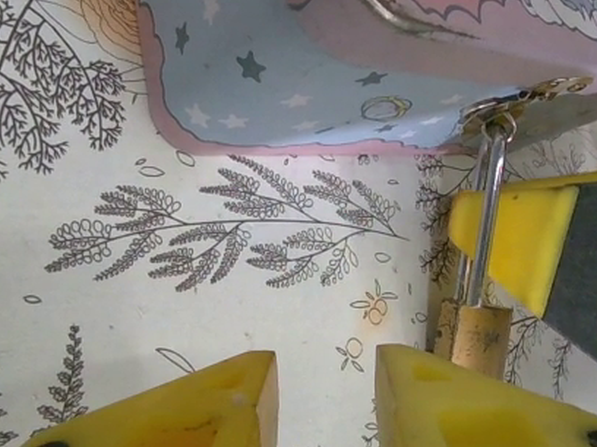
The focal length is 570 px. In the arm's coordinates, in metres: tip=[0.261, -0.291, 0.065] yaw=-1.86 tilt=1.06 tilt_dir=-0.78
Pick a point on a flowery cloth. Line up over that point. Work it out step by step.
Flowery cloth: pixel (46, 262)
Spot straight below the gripper: (187, 390)
Gap right in the image ~ -0.035 m
Gap up in the image ~ 0.024 m
Image right, in the arm's axes = (cos(yaw), sin(yaw)) = (cos(-1.86), sin(-1.86)) = (-0.285, -0.958)
Image up, in the arm's axes = (-sin(yaw), cos(yaw)) = (0.958, -0.285)
Move = gap right * image right + gap up * image up = -0.035 * (-0.285, -0.958) + 0.024 * (0.958, -0.285) = (0.033, 0.027) m
Goal = tip + move = (0.261, -0.291) + (0.033, 0.027) = (0.294, -0.264) m
Length of the move = sqrt(0.033**2 + 0.027**2) = 0.043 m
Lined up already (within 0.02 m)? 0.043 >= 0.02, so no
